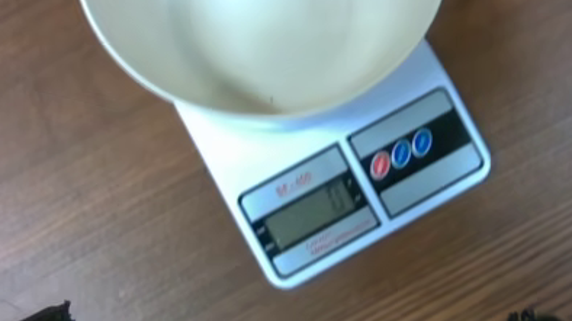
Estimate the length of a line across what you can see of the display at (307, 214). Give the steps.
Real span ≈ 5.1 cm
Edges: (271, 235), (347, 193)
Span in the image = √((347 - 271)² + (235 - 193)²) = 87 px
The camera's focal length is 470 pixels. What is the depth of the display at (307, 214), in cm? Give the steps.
Distance from the camera = focal length · real span / span in the image = 470 · 5.1 / 87 = 27.6 cm
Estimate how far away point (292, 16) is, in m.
0.27
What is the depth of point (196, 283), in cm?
28.7
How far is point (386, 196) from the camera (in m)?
0.28
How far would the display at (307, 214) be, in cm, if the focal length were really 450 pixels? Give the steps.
Distance from the camera = focal length · real span / span in the image = 450 · 5.1 / 87 = 26.4 cm
